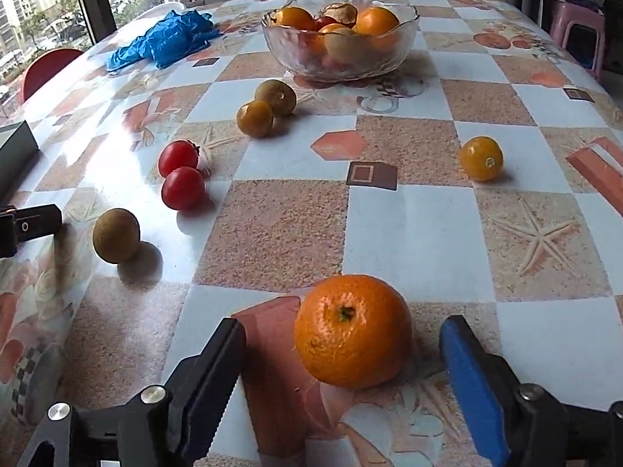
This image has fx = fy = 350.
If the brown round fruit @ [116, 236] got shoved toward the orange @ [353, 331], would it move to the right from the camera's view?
yes
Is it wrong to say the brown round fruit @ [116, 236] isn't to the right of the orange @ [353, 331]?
no
